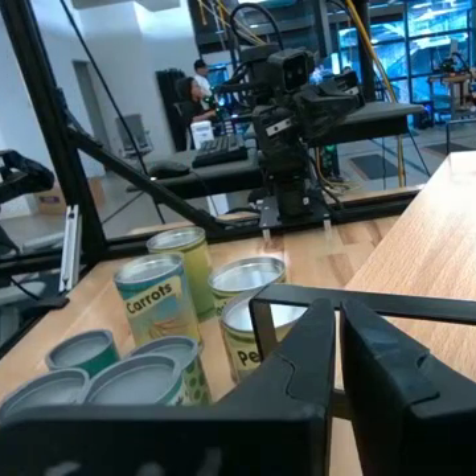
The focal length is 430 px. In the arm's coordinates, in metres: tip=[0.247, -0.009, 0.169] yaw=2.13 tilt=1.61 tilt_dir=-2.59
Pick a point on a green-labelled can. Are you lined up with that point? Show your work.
Green-labelled can: at (86, 352)
Going straight down, the gripper lands: below the image
Gap right in the image ~ -0.251 m
Gap up in the image ~ 0.275 m
Image right, in the arm's axes = (cos(yaw), sin(yaw)) = (cos(2.13), sin(2.13)) = (-0.531, 0.848)
Image up, in the arm's axes = (-sin(yaw), cos(yaw)) = (-0.848, -0.531)
Move = gap right * image right + gap up * image up = -0.251 * (-0.531, 0.848) + 0.275 * (-0.848, -0.531) = (-0.100, -0.359) m
Goal = tip + move = (0.247, -0.009) + (-0.100, -0.359) = (0.147, -0.368) m
Distance to move = sqrt((-0.100)**2 + (-0.359)**2) = 0.373 m
Lined up (within 0.02 m)? 0.373 >= 0.02, so no
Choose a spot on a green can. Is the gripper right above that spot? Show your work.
Green can: at (251, 273)
Going straight down, the gripper lands: below the image
Gap right in the image ~ -0.067 m
Gap up in the image ~ 0.252 m
Image right, in the arm's axes = (cos(yaw), sin(yaw)) = (cos(2.13), sin(2.13)) = (-0.531, 0.848)
Image up, in the arm's axes = (-sin(yaw), cos(yaw)) = (-0.848, -0.531)
Move = gap right * image right + gap up * image up = -0.067 * (-0.531, 0.848) + 0.252 * (-0.848, -0.531) = (-0.178, -0.191) m
Goal = tip + move = (0.247, -0.009) + (-0.178, -0.191) = (0.069, -0.200) m
Distance to move = sqrt((-0.178)**2 + (-0.191)**2) = 0.261 m
Lined up (within 0.02 m)? 0.261 >= 0.02, so no
